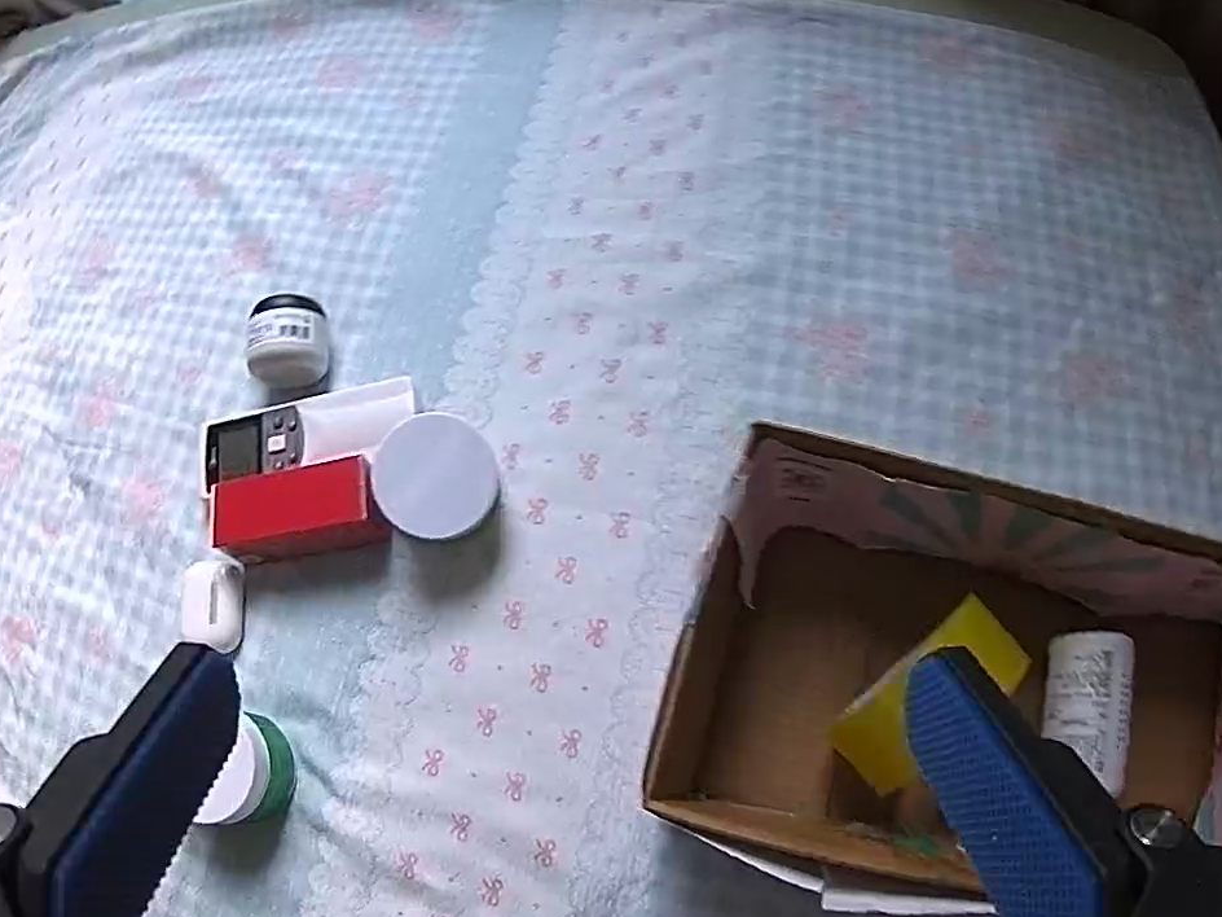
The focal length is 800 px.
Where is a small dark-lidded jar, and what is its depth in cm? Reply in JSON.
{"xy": [290, 334], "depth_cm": 47.7}
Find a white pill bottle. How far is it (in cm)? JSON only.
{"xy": [1088, 705], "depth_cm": 30.1}
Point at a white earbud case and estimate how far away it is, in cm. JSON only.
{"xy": [214, 600], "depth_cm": 43.6}
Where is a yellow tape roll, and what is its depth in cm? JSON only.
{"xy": [880, 738], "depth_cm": 30.4}
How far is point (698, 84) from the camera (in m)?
0.548
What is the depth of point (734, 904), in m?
0.335
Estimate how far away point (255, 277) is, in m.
0.534
